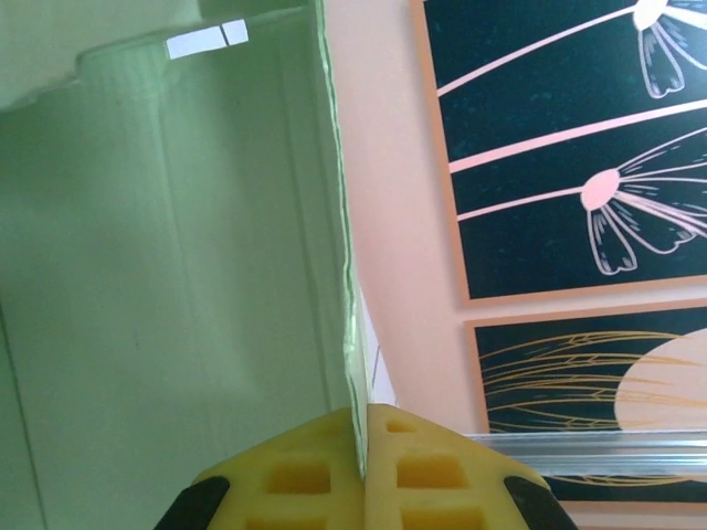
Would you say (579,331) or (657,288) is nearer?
(657,288)

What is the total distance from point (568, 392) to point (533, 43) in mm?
428

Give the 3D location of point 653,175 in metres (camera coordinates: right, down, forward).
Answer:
(0.275, -0.087, 0.396)

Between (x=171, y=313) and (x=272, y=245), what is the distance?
28 millimetres

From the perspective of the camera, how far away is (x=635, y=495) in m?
0.561

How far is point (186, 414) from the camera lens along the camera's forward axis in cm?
10.2

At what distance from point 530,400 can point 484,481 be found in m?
0.587

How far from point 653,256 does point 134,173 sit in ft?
1.617

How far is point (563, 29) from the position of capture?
1.128 ft

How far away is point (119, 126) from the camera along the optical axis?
0.324ft

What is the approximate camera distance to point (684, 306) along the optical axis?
46.7 centimetres

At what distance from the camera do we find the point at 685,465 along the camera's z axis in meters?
0.562

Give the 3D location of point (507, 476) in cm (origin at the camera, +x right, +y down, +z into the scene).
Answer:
(2.2, 3.0, 6.2)

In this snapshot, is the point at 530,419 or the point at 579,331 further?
the point at 530,419

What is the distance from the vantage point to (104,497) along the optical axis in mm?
99

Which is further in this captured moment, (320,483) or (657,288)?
(657,288)

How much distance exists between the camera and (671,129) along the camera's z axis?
0.372 m
